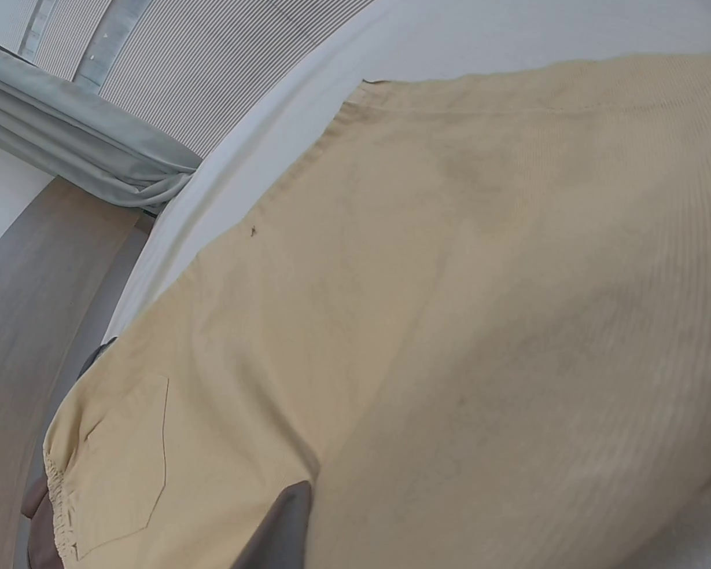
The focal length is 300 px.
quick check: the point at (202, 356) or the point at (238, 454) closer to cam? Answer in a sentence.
Of the point at (238, 454) and the point at (202, 356), the one nearer the lens is the point at (238, 454).
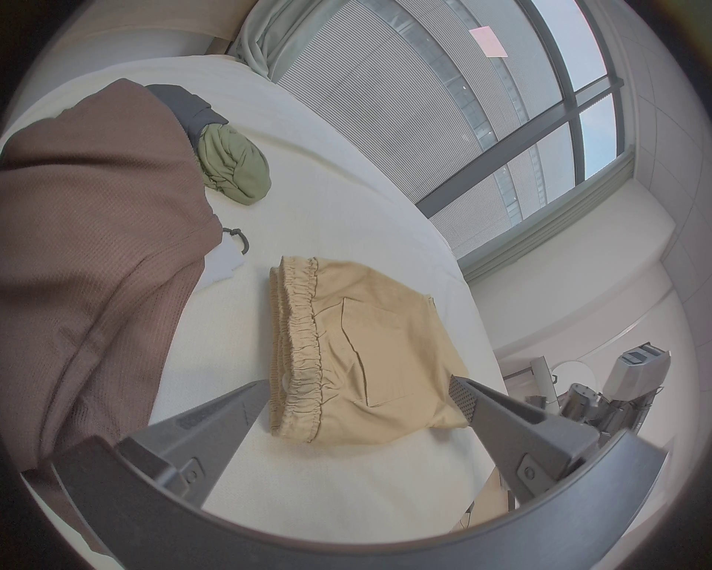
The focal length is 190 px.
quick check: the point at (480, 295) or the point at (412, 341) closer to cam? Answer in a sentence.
Of the point at (412, 341) and the point at (480, 295), the one nearer the lens is the point at (412, 341).
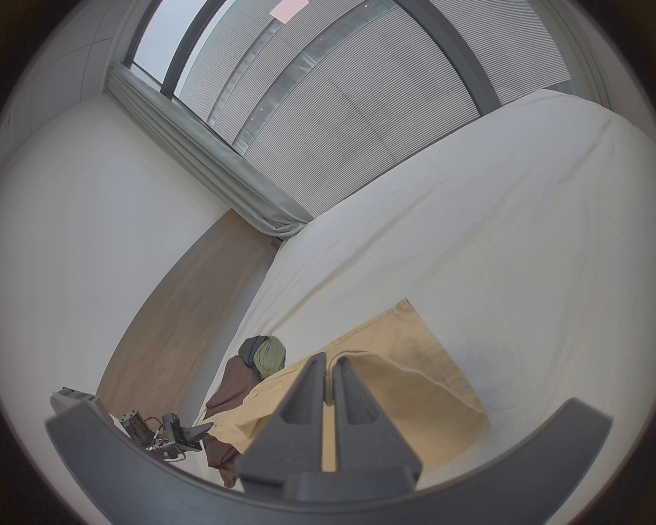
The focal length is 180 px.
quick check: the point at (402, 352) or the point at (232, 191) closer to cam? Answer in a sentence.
Of the point at (232, 191) and the point at (402, 352), the one nearer the lens is the point at (402, 352).
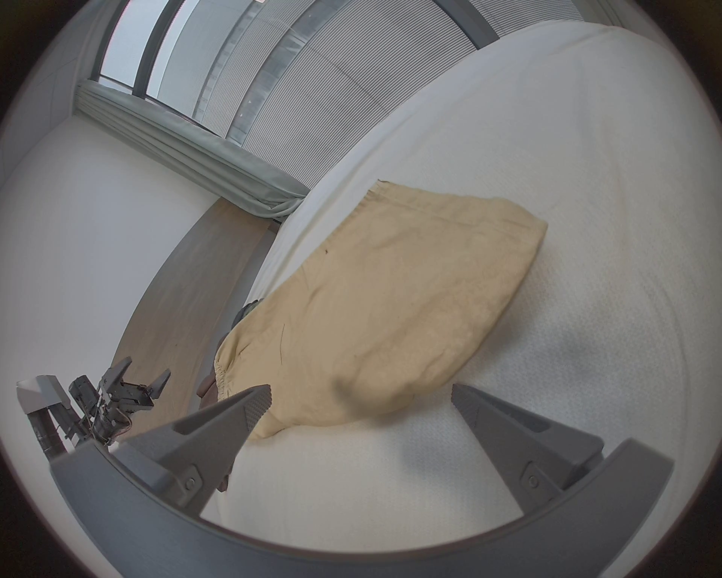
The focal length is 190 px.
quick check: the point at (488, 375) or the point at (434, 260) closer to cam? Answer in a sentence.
Of the point at (434, 260) and the point at (488, 375), the one nearer the lens is the point at (488, 375).
